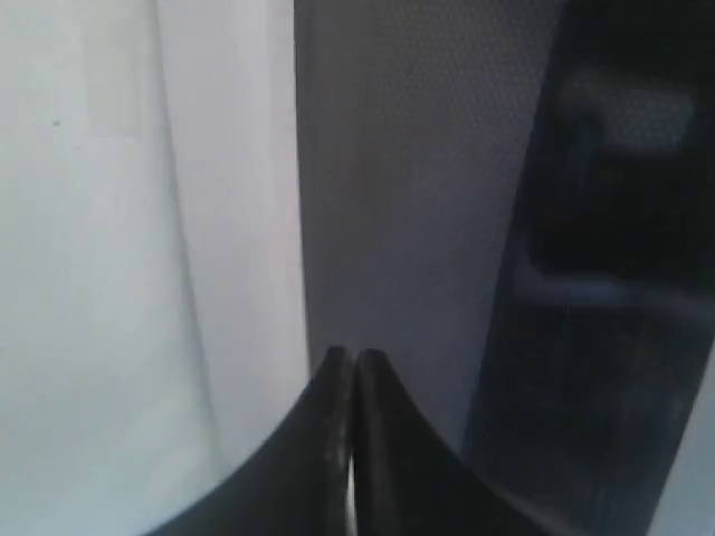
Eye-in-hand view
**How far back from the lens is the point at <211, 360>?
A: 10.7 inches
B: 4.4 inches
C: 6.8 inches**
A

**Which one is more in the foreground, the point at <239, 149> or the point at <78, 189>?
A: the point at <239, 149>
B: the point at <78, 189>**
B

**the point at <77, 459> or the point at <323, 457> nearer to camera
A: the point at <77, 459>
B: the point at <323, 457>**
B

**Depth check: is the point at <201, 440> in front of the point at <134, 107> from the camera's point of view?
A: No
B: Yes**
A

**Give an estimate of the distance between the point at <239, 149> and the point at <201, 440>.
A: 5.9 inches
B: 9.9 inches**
A

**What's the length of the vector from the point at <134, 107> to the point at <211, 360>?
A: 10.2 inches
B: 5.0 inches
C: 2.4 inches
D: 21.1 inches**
B

